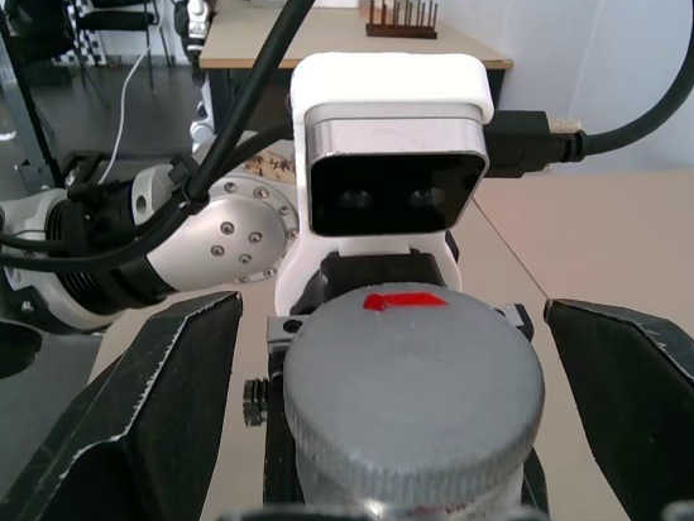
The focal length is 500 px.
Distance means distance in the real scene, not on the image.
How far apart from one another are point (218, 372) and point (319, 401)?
0.018 m

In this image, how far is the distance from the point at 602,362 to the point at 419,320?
0.033m

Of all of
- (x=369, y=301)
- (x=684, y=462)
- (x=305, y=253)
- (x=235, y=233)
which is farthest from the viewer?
(x=235, y=233)

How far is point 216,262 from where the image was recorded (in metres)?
0.225

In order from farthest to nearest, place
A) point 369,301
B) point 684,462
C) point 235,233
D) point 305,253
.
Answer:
point 235,233 > point 305,253 > point 369,301 > point 684,462

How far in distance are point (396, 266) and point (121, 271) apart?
0.454 ft

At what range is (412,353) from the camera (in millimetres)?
90

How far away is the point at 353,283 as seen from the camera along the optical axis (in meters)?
0.142

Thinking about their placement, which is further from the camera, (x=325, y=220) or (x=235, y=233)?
(x=235, y=233)

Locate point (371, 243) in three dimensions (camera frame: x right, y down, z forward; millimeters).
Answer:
(7, -5, 150)

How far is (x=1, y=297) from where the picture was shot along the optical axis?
0.221 m

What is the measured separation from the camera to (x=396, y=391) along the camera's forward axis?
3.22 inches

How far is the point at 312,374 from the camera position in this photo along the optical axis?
8.6 centimetres

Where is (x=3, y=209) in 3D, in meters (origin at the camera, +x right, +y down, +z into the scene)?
(-0.159, -0.024, 0.232)

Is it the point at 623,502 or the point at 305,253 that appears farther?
the point at 305,253

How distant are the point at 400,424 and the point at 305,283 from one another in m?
0.084

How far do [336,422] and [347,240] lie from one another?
7.8 cm

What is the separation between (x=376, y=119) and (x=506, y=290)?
16.29 inches

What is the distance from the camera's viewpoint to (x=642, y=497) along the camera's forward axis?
72 mm

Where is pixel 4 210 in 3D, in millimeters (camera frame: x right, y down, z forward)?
(-158, -23, 231)

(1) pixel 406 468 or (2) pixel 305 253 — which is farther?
(2) pixel 305 253

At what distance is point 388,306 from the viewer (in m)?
0.104

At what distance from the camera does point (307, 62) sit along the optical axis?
11.3cm
